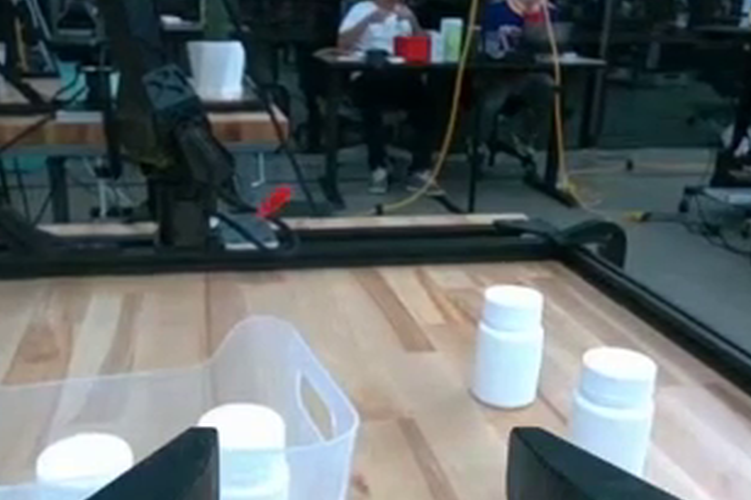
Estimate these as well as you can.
Someone sees this photo directly on a screen. Which half, left or right, should they look at to find the round cap near x=615, y=367? Format: JSON
=> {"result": "right"}
Tapping the round cap near x=615, y=367 on its left edge sends it which way, toward the centre or away from the centre of the image? Format: JSON
=> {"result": "away from the centre"}
